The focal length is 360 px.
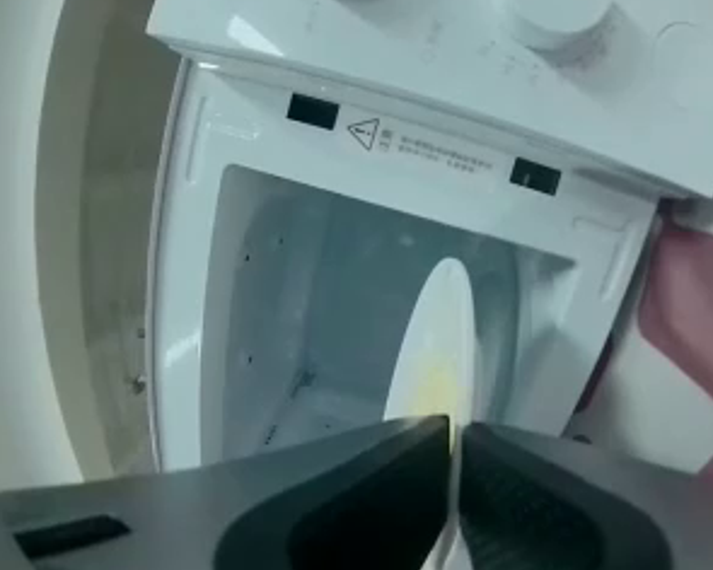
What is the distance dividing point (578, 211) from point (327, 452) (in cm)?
13.8

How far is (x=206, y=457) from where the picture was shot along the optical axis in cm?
24.8

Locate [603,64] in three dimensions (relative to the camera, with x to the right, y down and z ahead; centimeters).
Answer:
(8.1, -7.5, 9.1)

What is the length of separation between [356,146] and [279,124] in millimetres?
37

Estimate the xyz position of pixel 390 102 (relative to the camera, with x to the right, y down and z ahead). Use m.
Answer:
(0.011, -0.068, 0.126)

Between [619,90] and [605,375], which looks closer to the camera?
[619,90]

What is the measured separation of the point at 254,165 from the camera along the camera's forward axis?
6.47 inches

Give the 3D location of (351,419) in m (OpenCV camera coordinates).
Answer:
(-0.009, 0.166, 0.453)

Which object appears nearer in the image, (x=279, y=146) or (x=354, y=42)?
(x=354, y=42)

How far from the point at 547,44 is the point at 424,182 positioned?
7.5 cm

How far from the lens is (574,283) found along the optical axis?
0.498ft

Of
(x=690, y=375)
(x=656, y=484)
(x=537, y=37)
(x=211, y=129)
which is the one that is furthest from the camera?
(x=211, y=129)

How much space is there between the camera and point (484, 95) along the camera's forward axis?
0.346 ft

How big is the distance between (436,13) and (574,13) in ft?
0.147

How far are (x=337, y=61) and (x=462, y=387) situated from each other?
4.54 inches

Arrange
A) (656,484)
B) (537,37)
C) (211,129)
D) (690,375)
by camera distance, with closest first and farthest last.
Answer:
1. (656,484)
2. (537,37)
3. (690,375)
4. (211,129)

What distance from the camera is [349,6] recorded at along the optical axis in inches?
4.09

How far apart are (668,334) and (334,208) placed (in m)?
0.346

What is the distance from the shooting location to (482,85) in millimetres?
104

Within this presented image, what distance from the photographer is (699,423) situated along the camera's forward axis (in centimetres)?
9.9

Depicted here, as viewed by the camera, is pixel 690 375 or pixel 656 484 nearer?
pixel 656 484

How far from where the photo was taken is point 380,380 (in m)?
0.481

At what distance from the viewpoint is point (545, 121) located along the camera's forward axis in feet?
0.341
